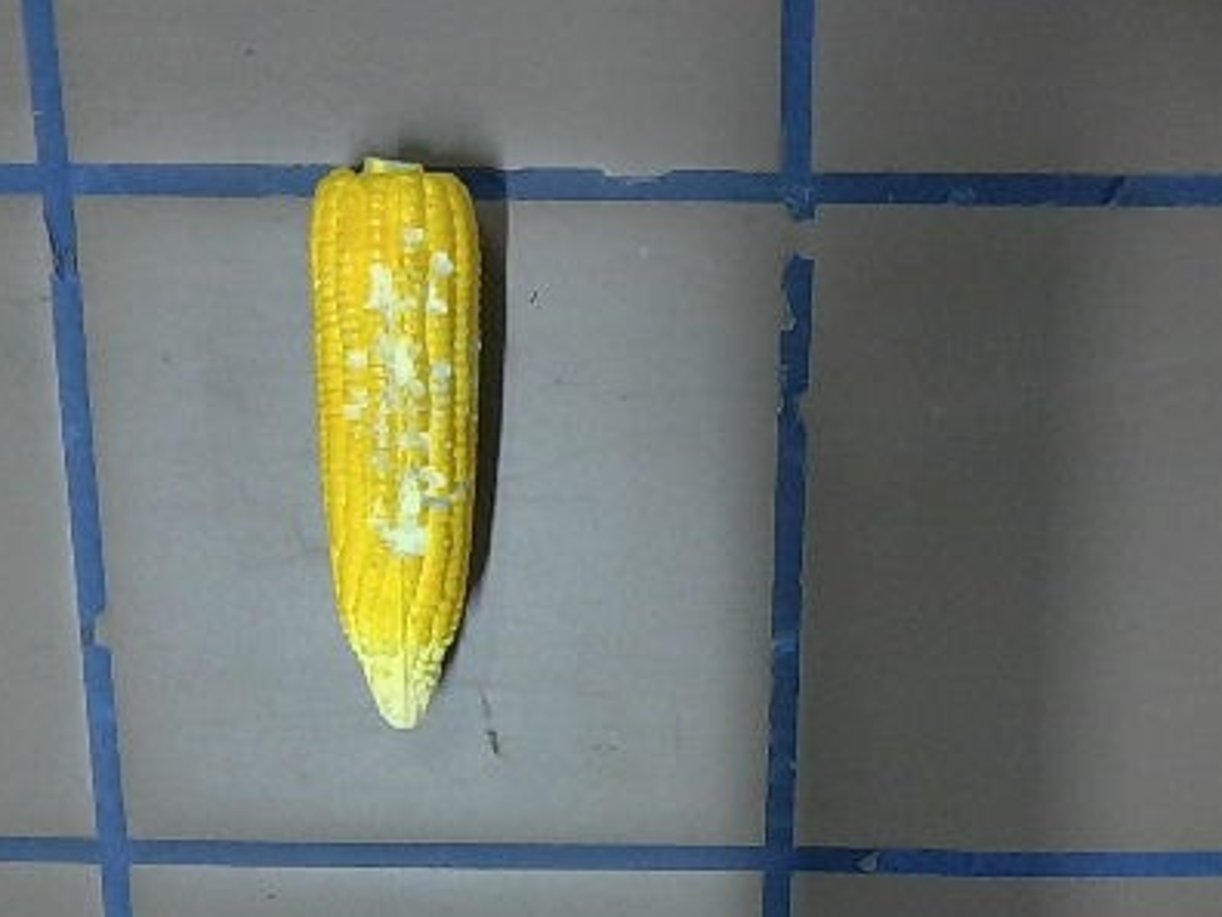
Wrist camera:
[INFO] the corn actual length: 0.184 meters
[INFO] the corn width, estimated: 0.048 meters
[INFO] the corn distance from lens: 0.420 meters
